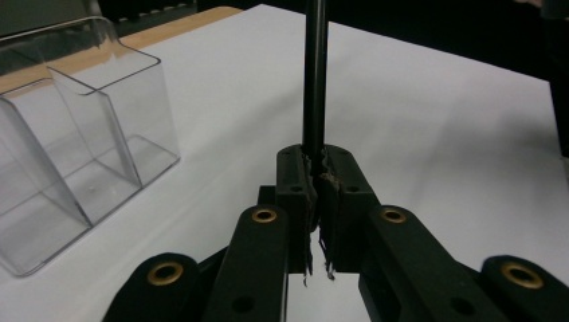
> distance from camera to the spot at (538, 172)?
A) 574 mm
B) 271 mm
B) 271 mm
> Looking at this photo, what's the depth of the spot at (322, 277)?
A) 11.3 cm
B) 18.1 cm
B) 18.1 cm
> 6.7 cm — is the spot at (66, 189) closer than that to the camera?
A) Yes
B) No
B) No
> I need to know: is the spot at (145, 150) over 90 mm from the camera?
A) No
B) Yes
B) Yes
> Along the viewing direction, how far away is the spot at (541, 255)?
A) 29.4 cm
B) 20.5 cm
B) 20.5 cm
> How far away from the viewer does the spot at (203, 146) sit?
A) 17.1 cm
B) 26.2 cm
B) 26.2 cm
